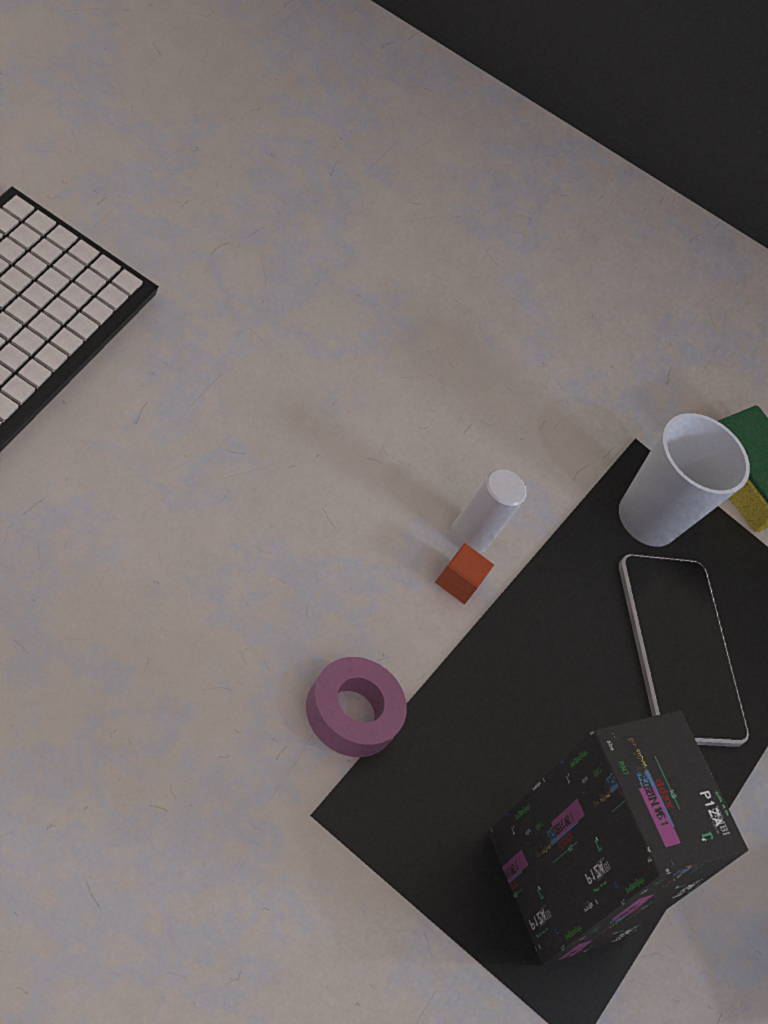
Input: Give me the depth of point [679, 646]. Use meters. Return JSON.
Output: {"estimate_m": 1.170}
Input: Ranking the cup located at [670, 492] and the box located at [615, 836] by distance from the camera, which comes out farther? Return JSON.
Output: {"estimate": "cup"}
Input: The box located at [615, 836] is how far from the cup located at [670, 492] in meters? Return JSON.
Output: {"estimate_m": 0.328}
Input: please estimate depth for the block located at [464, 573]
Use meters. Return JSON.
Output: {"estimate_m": 1.116}
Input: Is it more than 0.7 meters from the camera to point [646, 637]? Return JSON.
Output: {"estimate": true}
